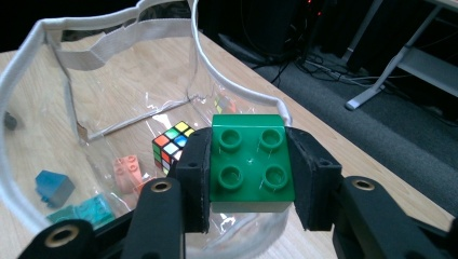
Would the green four-stud building brick located at (252, 158) lead if the pink brick located at (129, 173) and the green four-stud building brick located at (252, 158) got reeled in toward the camera together? Yes
Moving the pink brick located at (129, 173) only sideways to close the gap with the green four-stud building brick located at (252, 158), does it go right or left? Right
Setting something down next to the pink brick located at (129, 173) but not between the green four-stud building brick located at (252, 158) and the pink brick located at (129, 173), which side of the pink brick located at (129, 173) should it go, right or left? Left
